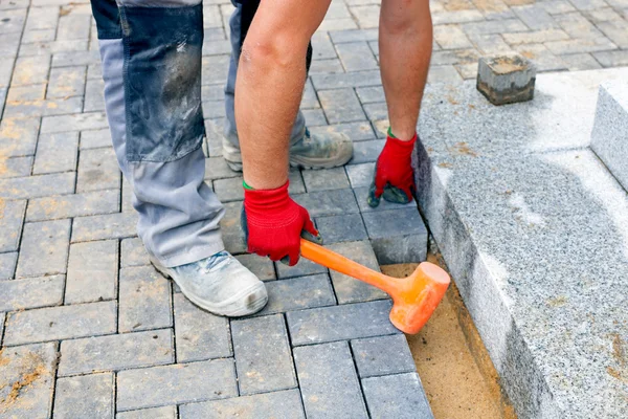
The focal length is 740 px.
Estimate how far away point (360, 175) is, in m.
3.088
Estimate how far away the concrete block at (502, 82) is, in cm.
305.1
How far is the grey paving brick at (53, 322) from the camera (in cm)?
240.2
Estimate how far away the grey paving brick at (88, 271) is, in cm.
261.1
